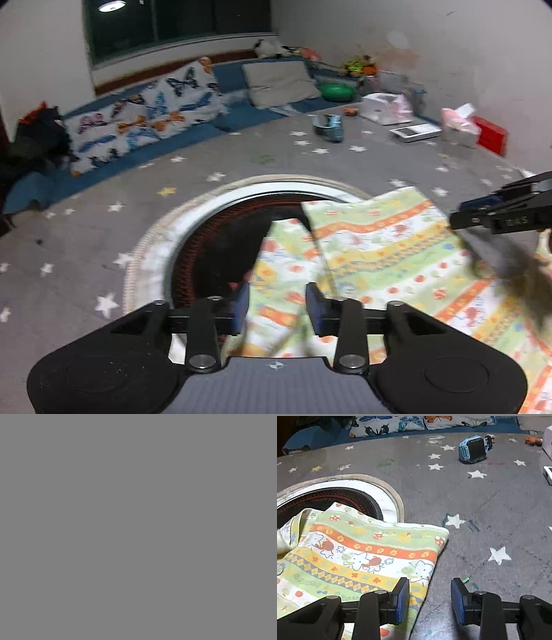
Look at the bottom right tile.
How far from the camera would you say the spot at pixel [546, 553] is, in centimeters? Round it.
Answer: 20 centimeters from the camera.
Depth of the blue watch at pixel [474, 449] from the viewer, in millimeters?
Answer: About 351 millimeters from the camera.
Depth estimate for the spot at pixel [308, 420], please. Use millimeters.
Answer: Roughly 1293 millimeters from the viewpoint.
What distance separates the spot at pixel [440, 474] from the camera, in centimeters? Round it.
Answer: About 34 centimeters from the camera.
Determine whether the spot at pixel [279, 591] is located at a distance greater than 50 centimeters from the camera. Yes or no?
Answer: No
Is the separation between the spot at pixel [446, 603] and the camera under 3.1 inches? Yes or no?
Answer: No
